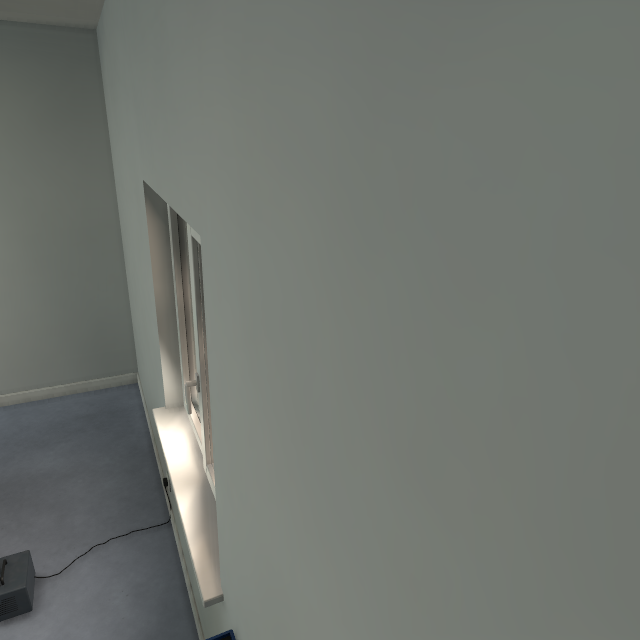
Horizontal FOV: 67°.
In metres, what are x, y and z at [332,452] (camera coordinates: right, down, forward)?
(0.014, 0.149, 0.541)

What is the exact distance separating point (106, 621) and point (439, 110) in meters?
2.690

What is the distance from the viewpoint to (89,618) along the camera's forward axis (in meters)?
2.247

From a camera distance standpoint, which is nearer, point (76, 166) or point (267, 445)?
point (267, 445)

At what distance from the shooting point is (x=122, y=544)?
264.0 cm

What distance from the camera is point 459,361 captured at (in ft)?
1.063

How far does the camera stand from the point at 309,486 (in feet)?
2.049

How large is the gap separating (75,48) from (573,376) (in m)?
3.908

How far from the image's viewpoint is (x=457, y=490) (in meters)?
0.344

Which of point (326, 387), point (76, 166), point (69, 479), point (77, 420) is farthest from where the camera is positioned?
point (77, 420)

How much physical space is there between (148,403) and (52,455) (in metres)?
0.701

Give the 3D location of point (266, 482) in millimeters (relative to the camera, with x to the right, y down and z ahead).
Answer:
(-91, 276, 815)

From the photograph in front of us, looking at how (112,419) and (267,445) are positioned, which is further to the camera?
(112,419)

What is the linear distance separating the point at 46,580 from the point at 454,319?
2879mm

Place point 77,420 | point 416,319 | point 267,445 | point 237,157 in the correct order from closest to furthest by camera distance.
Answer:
1. point 416,319
2. point 237,157
3. point 267,445
4. point 77,420

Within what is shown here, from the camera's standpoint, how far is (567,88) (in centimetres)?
22.8

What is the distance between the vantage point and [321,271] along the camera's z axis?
1.652 feet

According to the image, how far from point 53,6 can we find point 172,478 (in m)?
2.528

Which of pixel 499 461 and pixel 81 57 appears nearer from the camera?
pixel 499 461

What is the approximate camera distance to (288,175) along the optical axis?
550mm

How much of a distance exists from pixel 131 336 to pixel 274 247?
149.00 inches

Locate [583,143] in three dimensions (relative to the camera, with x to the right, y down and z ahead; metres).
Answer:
(0.123, -0.082, 0.224)

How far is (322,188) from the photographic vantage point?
47.6cm
